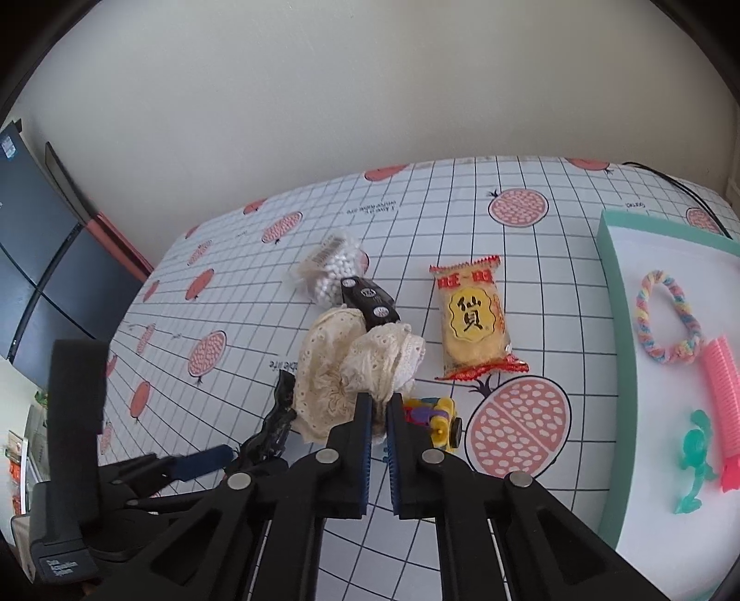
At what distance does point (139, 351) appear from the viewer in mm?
395

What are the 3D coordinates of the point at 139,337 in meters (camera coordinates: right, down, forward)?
(-0.474, 0.022, 0.427)

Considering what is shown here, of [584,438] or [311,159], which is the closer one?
[584,438]

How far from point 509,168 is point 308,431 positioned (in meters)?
0.351

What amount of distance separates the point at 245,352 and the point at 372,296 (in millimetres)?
154

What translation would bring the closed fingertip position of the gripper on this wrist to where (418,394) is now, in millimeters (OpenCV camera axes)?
(27, 8, 52)

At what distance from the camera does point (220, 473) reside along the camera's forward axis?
0.199m

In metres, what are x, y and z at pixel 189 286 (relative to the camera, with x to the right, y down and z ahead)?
(-0.332, -0.072, 0.428)

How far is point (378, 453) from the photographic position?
6.48 inches

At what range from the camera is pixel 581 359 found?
14.9 centimetres

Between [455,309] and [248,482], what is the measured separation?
15.2 centimetres

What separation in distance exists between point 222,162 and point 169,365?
0.507 metres

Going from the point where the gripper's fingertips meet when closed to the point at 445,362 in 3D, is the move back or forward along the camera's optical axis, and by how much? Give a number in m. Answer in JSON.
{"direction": "forward", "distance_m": 0.035}

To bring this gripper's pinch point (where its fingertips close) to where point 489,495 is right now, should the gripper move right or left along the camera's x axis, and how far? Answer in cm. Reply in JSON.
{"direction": "right", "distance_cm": 2.9}

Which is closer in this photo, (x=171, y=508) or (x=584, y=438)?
(x=171, y=508)

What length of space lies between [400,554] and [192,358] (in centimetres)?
31.7

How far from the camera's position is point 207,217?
730mm

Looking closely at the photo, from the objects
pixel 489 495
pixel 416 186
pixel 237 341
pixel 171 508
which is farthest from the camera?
pixel 416 186

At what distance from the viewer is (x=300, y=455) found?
0.185 metres

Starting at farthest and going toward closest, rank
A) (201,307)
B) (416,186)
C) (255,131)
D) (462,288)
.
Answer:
(255,131) → (201,307) → (416,186) → (462,288)

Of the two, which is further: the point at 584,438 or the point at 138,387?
the point at 138,387

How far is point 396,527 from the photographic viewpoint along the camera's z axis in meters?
0.137

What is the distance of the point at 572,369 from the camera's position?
0.149m

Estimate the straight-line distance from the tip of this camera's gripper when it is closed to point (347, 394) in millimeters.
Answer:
19

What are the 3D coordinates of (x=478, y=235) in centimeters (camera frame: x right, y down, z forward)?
(9.5, -8.4, 24.0)

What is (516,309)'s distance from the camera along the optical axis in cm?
18.8

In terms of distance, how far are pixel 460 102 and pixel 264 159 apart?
41.3 centimetres
